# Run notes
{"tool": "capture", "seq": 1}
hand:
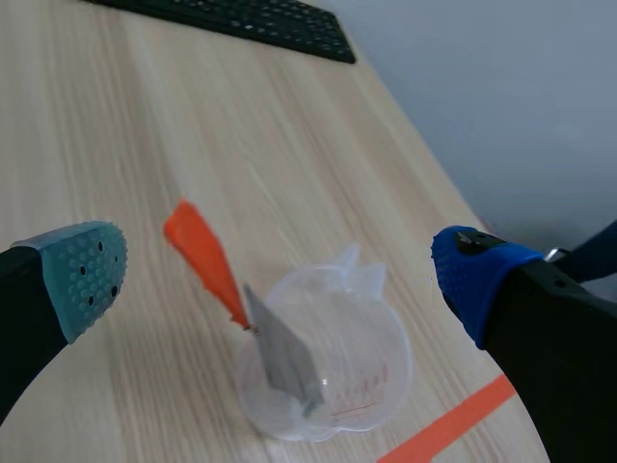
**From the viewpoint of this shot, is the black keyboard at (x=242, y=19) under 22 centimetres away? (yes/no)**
No

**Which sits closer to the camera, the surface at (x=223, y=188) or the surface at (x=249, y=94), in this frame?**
The surface at (x=223, y=188)

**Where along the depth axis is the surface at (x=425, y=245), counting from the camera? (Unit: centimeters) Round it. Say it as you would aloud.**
Forty-four centimetres

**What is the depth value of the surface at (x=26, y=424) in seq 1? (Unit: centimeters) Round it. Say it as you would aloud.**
Nineteen centimetres

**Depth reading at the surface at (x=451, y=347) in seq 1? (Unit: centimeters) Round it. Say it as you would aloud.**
Thirty-seven centimetres

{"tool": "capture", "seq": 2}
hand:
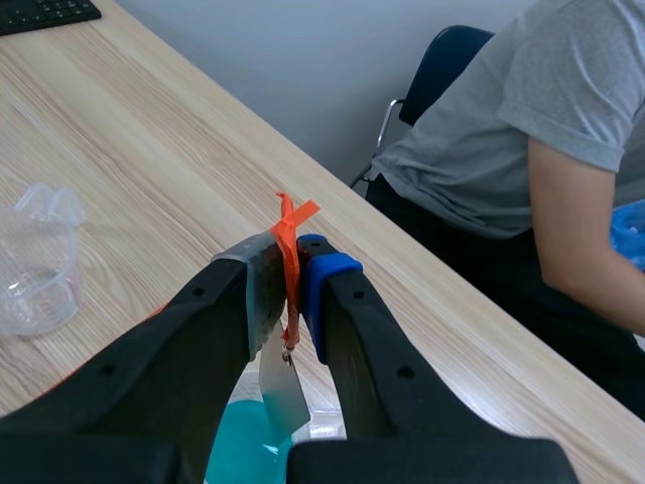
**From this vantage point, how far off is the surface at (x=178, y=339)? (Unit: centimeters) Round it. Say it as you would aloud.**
Seven centimetres

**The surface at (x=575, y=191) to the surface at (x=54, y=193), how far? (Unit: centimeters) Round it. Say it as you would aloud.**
Sixty centimetres

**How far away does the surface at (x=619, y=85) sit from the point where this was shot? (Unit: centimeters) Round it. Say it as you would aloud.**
Forty-nine centimetres

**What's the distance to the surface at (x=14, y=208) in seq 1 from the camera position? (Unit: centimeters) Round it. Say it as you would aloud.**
Twenty-five centimetres

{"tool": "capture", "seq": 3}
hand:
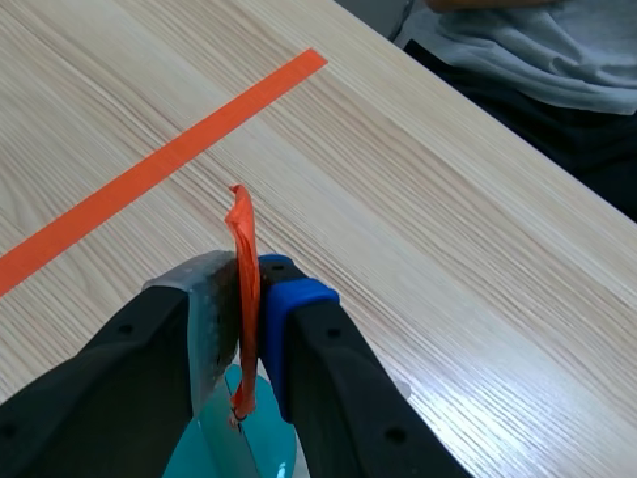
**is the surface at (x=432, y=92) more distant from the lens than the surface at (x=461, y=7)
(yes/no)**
No

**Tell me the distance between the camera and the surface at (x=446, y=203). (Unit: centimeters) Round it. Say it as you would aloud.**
Thirty-seven centimetres

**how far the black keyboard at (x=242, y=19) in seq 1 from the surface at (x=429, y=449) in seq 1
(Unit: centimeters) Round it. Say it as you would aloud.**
Fifty-three centimetres

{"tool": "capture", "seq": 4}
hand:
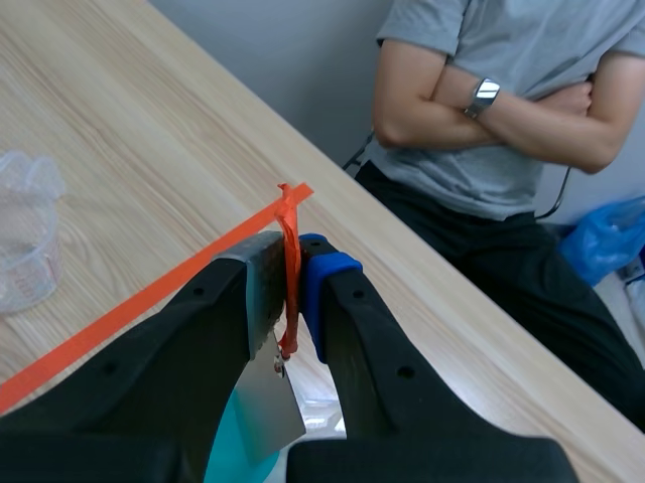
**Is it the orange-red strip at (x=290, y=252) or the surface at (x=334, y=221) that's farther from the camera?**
The surface at (x=334, y=221)

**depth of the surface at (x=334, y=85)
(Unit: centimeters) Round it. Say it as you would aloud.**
Ninety-seven centimetres

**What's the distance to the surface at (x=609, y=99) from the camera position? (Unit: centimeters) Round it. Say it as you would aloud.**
Sixty-six centimetres

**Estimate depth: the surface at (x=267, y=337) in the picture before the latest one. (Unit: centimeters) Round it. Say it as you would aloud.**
Eleven centimetres

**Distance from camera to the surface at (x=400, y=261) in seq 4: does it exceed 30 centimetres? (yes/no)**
Yes

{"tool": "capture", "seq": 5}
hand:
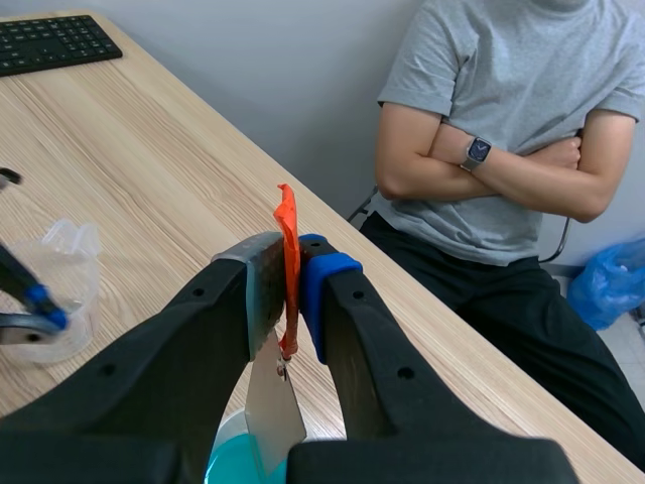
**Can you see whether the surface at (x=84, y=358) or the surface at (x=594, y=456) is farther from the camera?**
The surface at (x=594, y=456)

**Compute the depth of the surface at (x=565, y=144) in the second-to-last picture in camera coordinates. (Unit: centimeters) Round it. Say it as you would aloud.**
Sixty-six centimetres

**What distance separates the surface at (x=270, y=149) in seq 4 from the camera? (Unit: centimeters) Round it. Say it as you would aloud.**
Fifty-three centimetres

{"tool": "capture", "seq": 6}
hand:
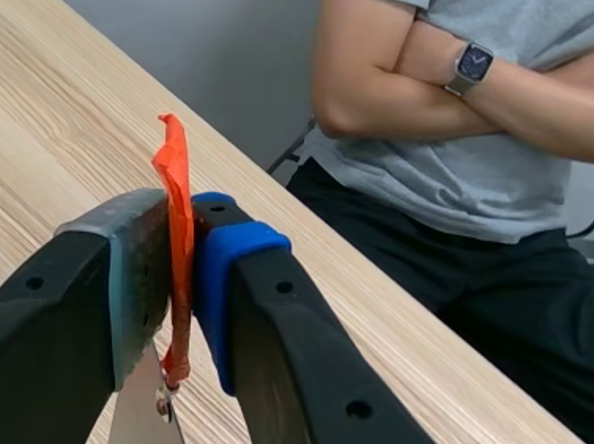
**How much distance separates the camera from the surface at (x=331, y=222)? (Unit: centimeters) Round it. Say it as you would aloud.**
Eighty-four centimetres

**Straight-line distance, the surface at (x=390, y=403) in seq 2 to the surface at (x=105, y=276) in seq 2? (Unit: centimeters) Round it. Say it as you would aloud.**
Forty-two centimetres

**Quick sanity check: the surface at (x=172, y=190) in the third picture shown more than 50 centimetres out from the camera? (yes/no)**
No

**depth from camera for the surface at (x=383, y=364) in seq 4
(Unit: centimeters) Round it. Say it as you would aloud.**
Seven centimetres

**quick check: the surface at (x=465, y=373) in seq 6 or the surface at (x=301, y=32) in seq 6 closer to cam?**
The surface at (x=465, y=373) in seq 6

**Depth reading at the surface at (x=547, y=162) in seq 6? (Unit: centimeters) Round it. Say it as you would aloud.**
Eighty-four centimetres

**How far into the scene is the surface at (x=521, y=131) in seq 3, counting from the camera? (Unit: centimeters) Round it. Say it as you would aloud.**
Sixty-eight centimetres

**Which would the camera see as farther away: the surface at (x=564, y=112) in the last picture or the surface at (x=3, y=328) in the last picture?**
The surface at (x=564, y=112) in the last picture

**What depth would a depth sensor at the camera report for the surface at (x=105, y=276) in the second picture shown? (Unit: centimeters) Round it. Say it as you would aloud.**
Forty centimetres

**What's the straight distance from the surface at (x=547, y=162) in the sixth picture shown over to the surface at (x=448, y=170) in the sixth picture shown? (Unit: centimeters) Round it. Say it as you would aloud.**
Fourteen centimetres

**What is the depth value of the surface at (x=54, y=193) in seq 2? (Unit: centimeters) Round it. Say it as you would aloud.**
Thirty-five centimetres

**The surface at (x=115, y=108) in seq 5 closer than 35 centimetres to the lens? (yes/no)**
No

